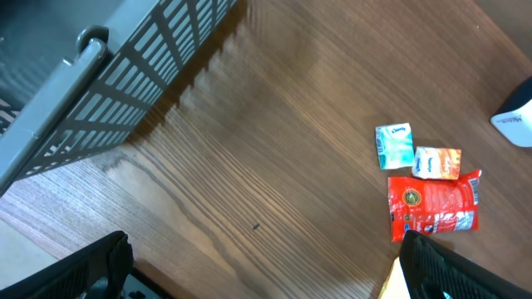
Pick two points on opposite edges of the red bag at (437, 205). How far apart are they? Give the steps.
Real size ≈ 14.1 cm
Edge pixels: (390, 209), (477, 202)
Apparent size = sqrt((477 - 390)^2 + (209 - 202)^2) = 87 px
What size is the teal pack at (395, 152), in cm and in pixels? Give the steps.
Real size ≈ 7.2 cm
Edge pixels: (392, 124), (398, 168)
Apparent size = sqrt((398 - 392)^2 + (168 - 124)^2) = 44 px
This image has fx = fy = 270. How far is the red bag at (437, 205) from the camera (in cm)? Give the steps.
Distance = focal length * real size / apparent size = 270 * 14.1 / 87 = 43.8 cm
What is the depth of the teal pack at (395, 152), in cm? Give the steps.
Distance = focal length * real size / apparent size = 270 * 7.2 / 44 = 44.2 cm
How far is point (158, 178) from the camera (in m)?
0.42
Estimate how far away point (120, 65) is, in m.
0.21
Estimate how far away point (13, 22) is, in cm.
38.6
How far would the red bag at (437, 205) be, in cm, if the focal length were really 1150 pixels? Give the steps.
Distance = focal length * real size / apparent size = 1150 * 14.1 / 87 = 186.4 cm
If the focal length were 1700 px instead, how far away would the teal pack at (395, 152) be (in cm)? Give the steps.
Distance = focal length * real size / apparent size = 1700 * 7.2 / 44 = 278.2 cm
